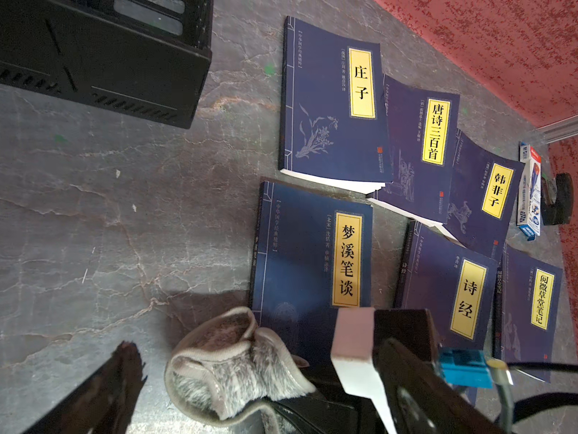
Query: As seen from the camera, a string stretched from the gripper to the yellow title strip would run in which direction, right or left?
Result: right
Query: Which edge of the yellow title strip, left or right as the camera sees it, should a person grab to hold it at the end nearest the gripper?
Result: left
